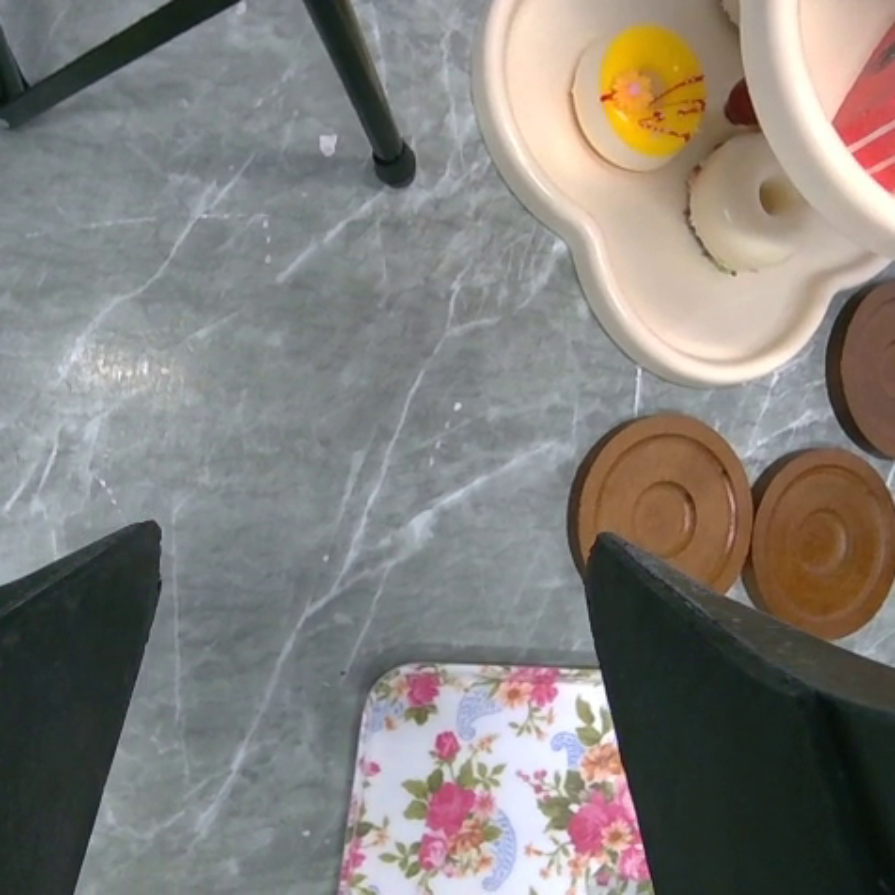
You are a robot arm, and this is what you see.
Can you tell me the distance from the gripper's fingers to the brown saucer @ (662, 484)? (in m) approx 0.28 metres
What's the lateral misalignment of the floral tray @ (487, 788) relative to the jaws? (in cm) 5 centimetres to the right to line up with the floral tray @ (487, 788).
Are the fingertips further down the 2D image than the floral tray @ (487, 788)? No.
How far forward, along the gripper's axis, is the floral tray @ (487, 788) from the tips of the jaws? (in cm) 2 centimetres.
